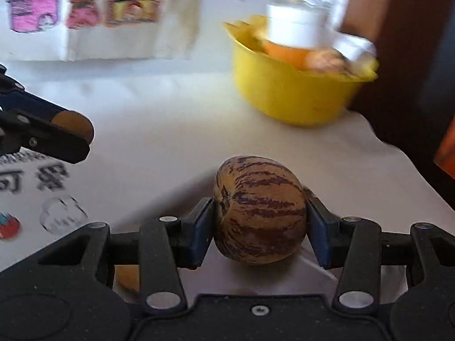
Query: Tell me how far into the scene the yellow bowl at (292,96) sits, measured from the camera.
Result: Approx. 15.5 in.
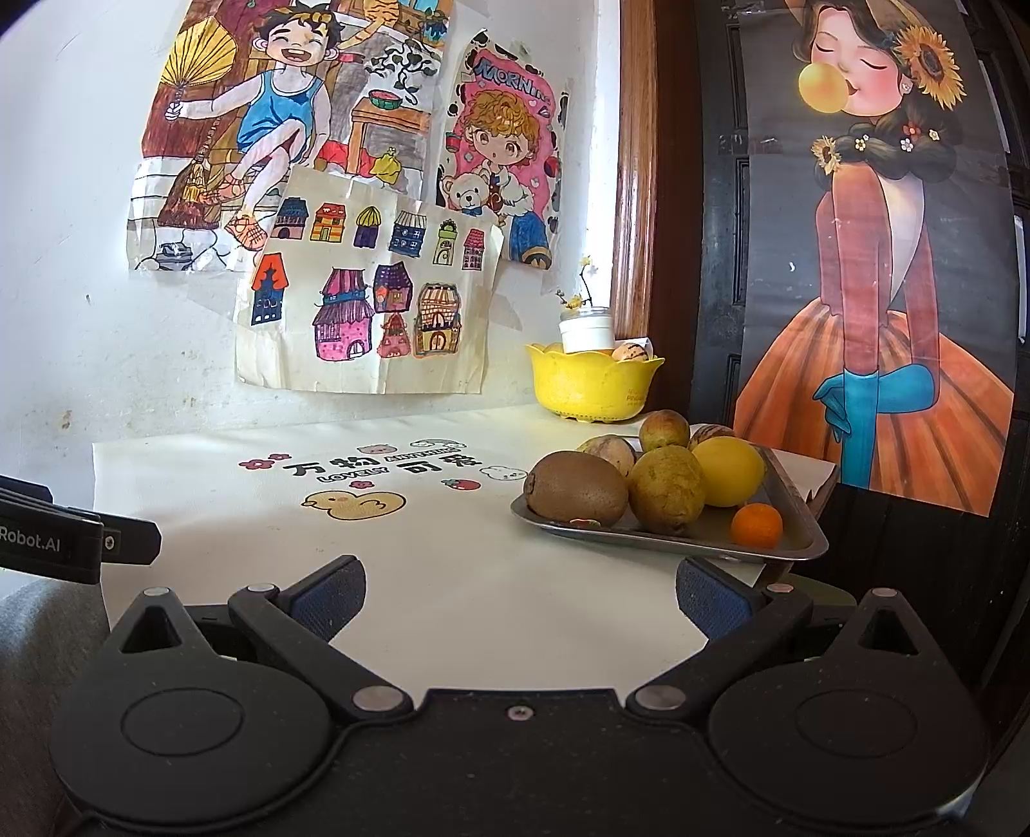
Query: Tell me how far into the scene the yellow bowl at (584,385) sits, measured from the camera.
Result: Approx. 25.5 in.
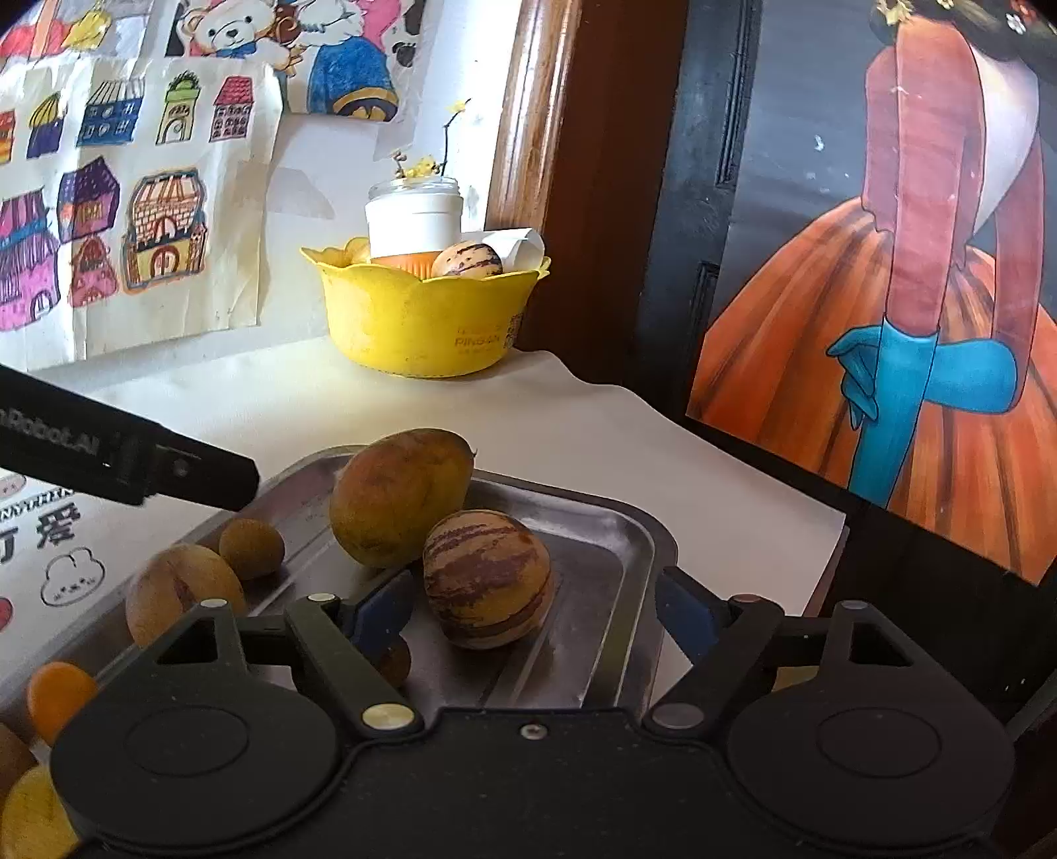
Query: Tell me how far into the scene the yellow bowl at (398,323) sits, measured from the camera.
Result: Approx. 13.4 in.
